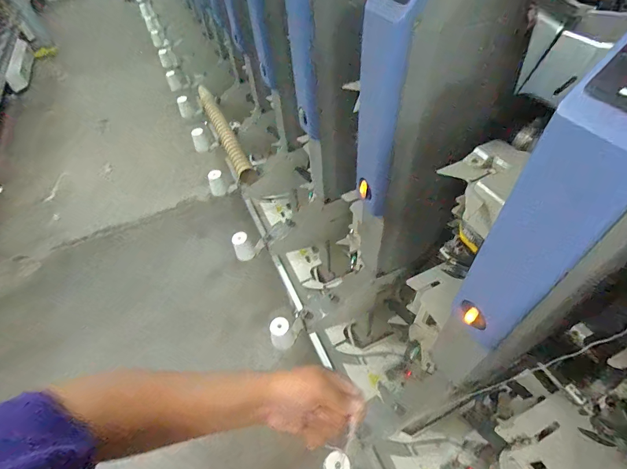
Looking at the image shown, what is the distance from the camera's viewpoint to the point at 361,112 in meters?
0.591

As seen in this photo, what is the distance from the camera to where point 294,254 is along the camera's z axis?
158.3cm

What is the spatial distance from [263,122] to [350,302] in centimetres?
99.6

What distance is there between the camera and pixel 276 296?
5.583 feet

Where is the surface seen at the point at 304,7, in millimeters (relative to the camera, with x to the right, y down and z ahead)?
(-18, -463, 678)

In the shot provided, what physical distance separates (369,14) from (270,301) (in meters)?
1.436

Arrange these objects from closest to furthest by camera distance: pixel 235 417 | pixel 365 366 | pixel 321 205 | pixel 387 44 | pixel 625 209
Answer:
pixel 625 209
pixel 235 417
pixel 387 44
pixel 321 205
pixel 365 366

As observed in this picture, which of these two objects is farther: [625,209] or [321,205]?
[321,205]

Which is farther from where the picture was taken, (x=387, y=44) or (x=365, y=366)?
(x=365, y=366)

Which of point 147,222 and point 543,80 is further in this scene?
point 147,222

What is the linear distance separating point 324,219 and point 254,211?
2.393 feet

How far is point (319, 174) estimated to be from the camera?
104.3cm

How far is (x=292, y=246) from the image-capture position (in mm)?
1214

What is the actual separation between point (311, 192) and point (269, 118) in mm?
554

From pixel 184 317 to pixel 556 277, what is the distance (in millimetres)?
1727

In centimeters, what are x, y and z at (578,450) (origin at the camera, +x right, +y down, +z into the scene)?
(44.2, 36.0, 55.6)

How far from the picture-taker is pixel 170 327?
5.773ft

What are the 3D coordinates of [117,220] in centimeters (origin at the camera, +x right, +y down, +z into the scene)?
(-110.6, -7.7, 187.8)

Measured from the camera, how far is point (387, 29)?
0.458m

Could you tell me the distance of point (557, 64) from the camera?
41.9 centimetres

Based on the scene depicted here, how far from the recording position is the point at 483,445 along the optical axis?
102.3 cm

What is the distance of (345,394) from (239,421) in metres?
0.118

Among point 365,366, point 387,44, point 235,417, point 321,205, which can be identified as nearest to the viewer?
point 235,417
